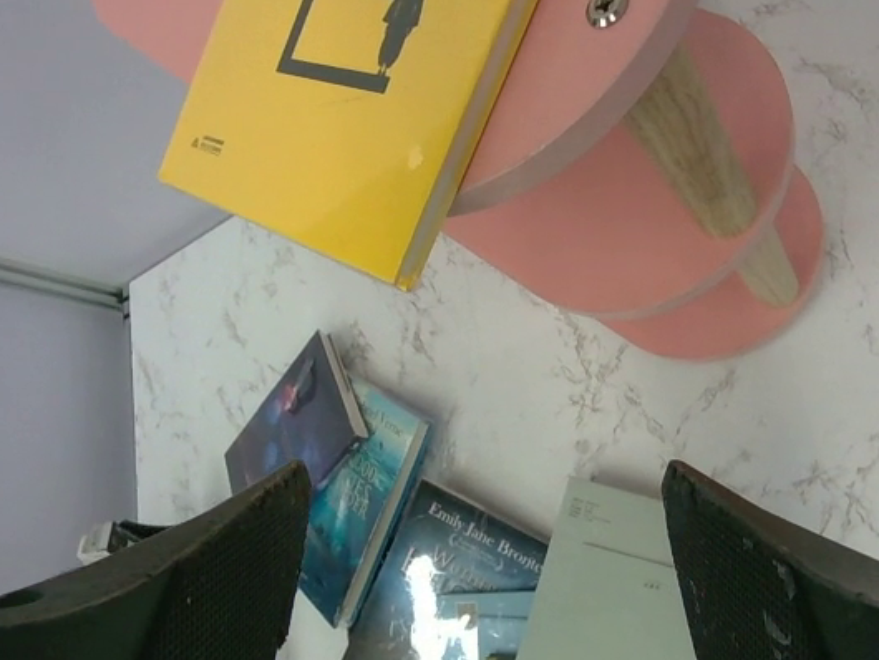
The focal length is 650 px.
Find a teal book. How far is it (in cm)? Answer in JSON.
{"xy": [355, 509], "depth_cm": 63.0}
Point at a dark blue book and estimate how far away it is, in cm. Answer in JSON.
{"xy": [448, 548], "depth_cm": 57.1}
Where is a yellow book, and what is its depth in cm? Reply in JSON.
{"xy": [340, 98], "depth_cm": 21.9}
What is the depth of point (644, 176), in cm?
35.4
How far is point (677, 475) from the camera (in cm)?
13.6
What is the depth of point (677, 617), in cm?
45.9
